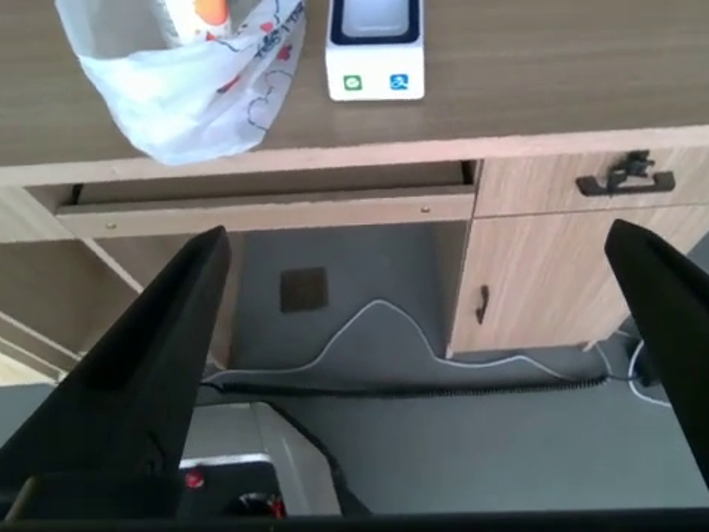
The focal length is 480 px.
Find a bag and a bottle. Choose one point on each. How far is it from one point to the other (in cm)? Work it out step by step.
Bag: pixel (194, 96), depth: about 43.0 cm
Bottle: pixel (210, 24), depth: about 43.4 cm
Offset across the image: about 6.9 cm
Depth offset = 43.4 - 43.0 = 0.4 cm
Total distance = sqrt(offset across the image^2 + depth offset^2) = sqrt(6.9^2 + 0.4^2) = 6.9 cm
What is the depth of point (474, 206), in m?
0.569
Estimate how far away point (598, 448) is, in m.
0.992
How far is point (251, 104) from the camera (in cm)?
47.3
